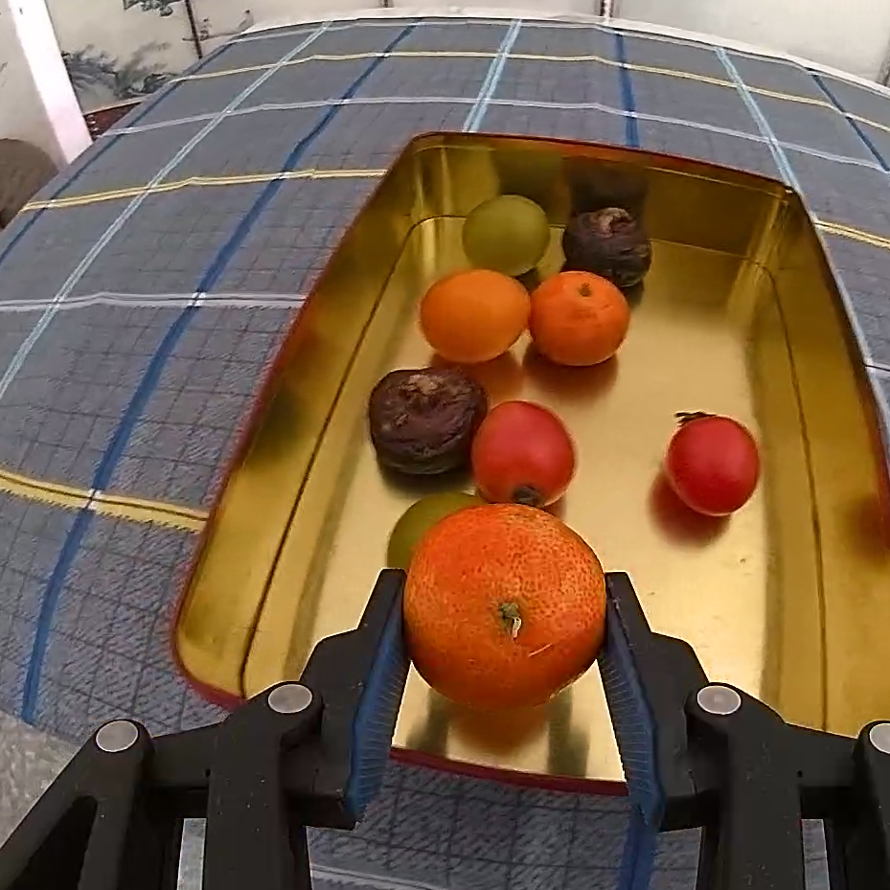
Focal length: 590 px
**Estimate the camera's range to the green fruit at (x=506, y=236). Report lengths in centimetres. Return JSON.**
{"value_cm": 23.1}

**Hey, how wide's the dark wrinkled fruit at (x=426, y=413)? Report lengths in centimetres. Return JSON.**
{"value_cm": 3.7}

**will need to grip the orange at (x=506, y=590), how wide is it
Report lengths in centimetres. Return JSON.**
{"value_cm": 3.6}

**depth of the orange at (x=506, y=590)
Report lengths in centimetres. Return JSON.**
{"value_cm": 9.9}

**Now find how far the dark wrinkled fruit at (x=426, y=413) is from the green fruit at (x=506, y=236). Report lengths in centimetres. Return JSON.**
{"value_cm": 9.2}

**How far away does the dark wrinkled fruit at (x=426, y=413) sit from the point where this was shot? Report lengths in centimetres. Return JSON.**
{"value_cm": 18.3}

